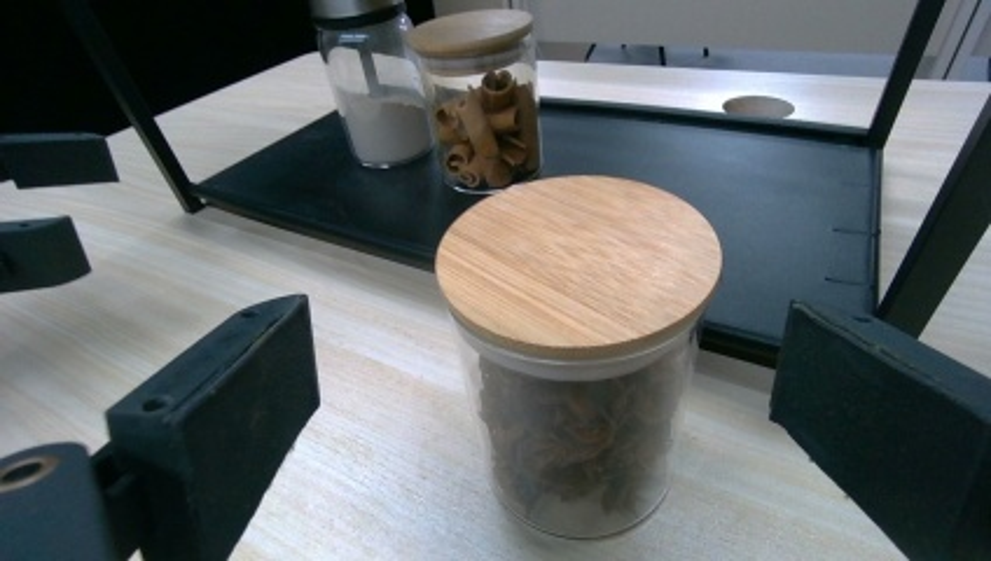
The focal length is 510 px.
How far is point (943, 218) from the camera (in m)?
0.13
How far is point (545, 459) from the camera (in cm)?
13.0
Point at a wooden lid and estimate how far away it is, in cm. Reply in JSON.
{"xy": [580, 260], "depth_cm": 12.1}
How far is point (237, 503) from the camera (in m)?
0.07
